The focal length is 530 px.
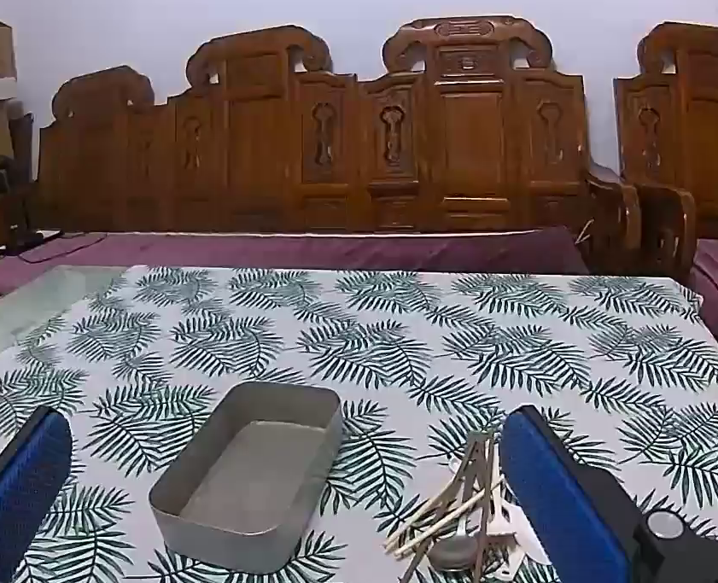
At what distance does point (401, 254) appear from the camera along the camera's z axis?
1400mm

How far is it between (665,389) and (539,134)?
1.069 metres

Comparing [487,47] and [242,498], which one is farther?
[487,47]

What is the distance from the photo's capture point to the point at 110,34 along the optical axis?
1.729 m

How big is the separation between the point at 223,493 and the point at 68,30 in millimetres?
2117

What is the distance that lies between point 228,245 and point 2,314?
77.9 centimetres

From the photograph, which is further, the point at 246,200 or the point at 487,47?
the point at 246,200

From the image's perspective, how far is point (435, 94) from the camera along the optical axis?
59.54 inches

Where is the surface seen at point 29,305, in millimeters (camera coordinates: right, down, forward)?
(-676, 35, 935)

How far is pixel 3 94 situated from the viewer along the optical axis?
1.773 meters

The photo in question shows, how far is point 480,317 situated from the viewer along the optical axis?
790 mm

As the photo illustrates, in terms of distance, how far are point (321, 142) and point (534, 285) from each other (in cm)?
96.3

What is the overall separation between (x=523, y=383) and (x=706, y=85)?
131.7 cm

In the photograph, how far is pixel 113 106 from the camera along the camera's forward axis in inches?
70.20

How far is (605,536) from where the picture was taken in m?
0.078

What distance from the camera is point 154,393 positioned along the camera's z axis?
632mm

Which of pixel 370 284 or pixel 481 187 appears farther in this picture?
pixel 481 187

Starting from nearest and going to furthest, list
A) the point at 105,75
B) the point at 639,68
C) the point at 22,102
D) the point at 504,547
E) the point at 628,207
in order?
the point at 504,547
the point at 628,207
the point at 639,68
the point at 105,75
the point at 22,102

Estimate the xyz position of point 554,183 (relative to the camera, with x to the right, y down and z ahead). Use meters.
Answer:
(0.583, -0.309, 1.456)

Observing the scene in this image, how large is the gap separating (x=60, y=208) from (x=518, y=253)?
177.4 centimetres

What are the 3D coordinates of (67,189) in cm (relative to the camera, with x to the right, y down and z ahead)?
(-119.3, -41.5, 189.8)

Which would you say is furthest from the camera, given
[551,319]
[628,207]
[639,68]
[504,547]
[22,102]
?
[22,102]

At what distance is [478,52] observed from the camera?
1.449 meters
